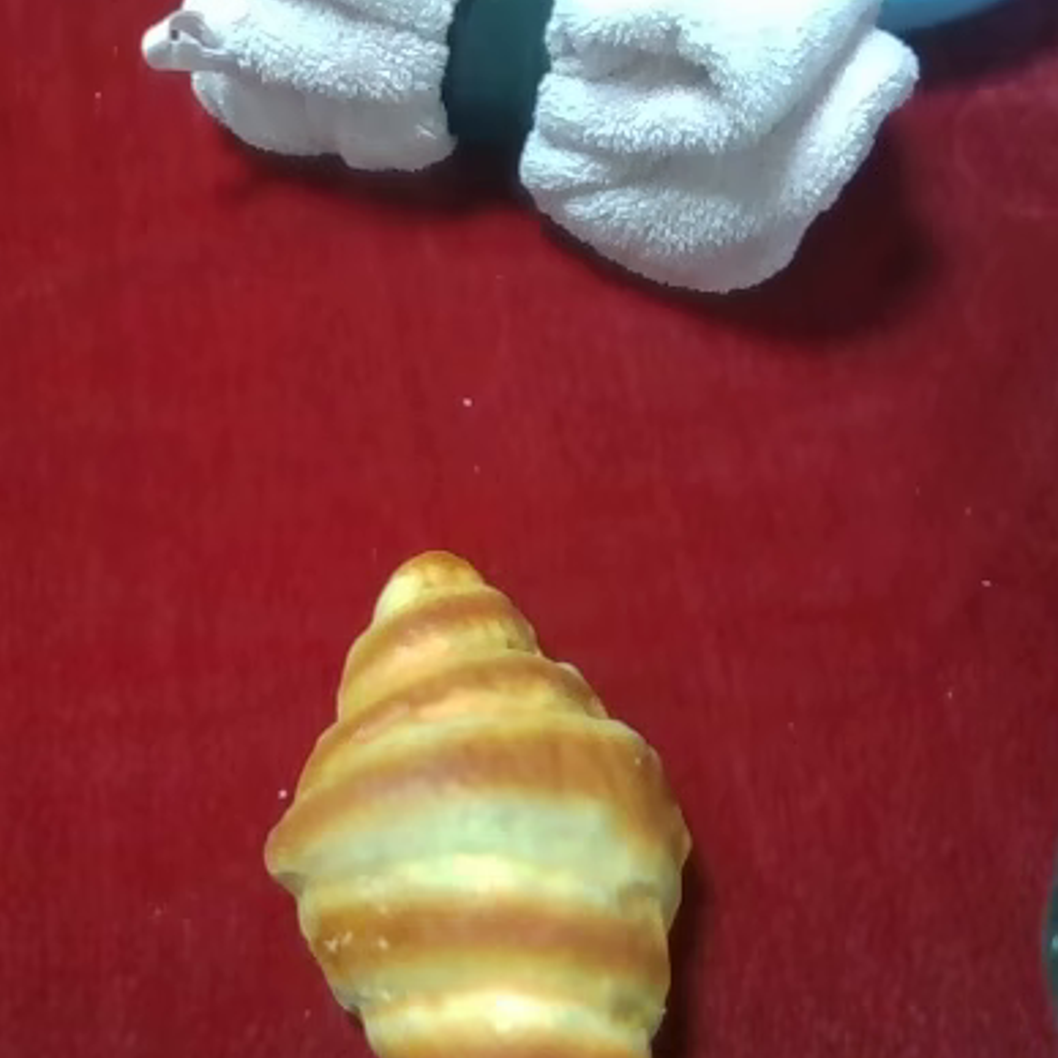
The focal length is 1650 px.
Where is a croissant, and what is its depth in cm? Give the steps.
Position in the image: (481, 849)
Edges: (293, 804), (685, 861)
Size in pixels = √((685 − 293)² + (861 − 804)²) = 396 px
True size ≈ 8.2 cm
Distance from the camera = focal length × true size / size in pixels = 1650 × 8.2 / 396 = 34.2 cm
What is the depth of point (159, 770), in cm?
38.3
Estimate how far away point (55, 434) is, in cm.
43.0
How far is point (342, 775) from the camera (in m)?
0.340
